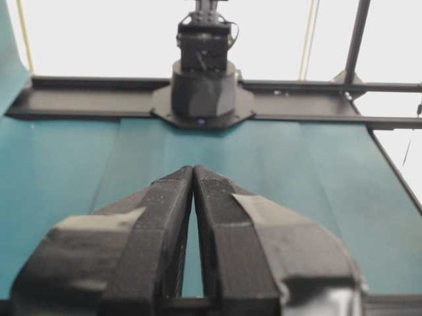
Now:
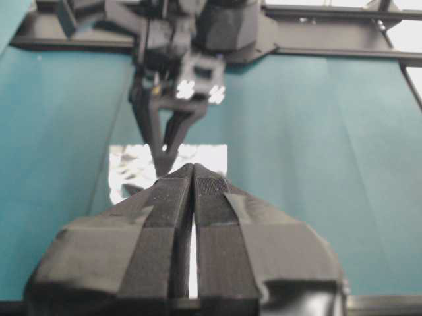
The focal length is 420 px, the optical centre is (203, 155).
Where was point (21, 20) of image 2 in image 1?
[16, 95]
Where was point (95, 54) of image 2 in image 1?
[85, 123]
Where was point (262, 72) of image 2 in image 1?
[240, 135]
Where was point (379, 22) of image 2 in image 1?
[346, 93]
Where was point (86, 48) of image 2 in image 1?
[77, 117]
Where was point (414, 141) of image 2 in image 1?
[384, 191]
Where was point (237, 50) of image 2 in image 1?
[217, 116]
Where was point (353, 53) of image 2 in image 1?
[323, 118]
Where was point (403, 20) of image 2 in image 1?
[367, 91]
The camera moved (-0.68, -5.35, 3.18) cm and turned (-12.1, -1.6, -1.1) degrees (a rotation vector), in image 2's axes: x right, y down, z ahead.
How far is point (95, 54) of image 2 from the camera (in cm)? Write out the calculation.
Match in image 1: (85, 123)
Lens distortion: small
Without the rotation = (85, 123) rotated by (12.1, 1.6, 1.1) degrees = (95, 29)
Disparity in y = 29 - 54 = -25 px
Pixels from centre = 29 - 155 = -126 px
Depth = (focal length * move down - pixels from centre * move ahead) / disparity = (420 * (-5.35) - (-126) * 3.18) / (-25) = (-2247 - (-400.68)) / (-25) = -1846.32 / (-25) = 73.9 cm
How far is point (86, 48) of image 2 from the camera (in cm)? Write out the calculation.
Match in image 1: (77, 117)
Lens distortion: small
Without the rotation = (77, 117) rotated by (12.1, 1.6, 1.1) degrees = (86, 23)
Disparity in y = 23 - 48 = -25 px
Pixels from centre = 23 - 155 = -132 px
Depth = (focal length * move down - pixels from centre * move ahead) / disparity = (420 * (-5.35) - (-132) * 3.18) / (-25) = (-2247 - (-419.76)) / (-25) = -1827.24 / (-25) = 73.1 cm
